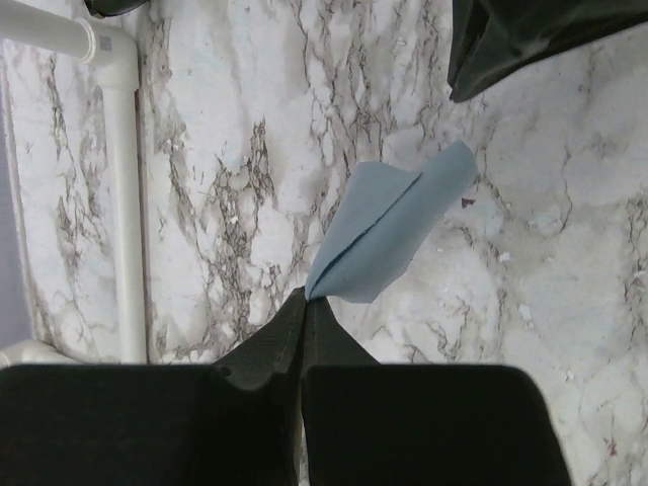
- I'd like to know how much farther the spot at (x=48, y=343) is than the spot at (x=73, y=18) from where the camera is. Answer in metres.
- 0.146 m
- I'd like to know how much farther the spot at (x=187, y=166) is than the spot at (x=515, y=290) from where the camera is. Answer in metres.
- 0.085 m
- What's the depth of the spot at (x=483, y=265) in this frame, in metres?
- 0.280 m
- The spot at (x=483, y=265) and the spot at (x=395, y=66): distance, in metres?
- 0.151 m
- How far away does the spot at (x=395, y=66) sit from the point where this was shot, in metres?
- 0.270 m
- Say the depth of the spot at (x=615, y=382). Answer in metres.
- 0.264 m
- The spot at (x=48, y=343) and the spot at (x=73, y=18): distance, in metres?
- 0.393 m
